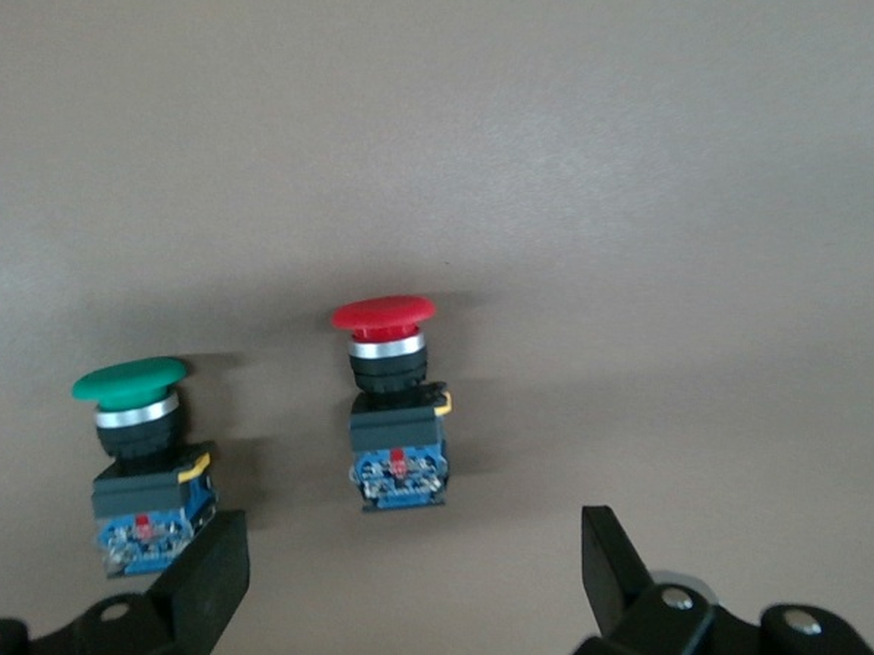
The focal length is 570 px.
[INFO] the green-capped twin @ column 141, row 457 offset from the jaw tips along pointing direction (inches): 2
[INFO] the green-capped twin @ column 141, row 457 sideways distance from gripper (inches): left by 4
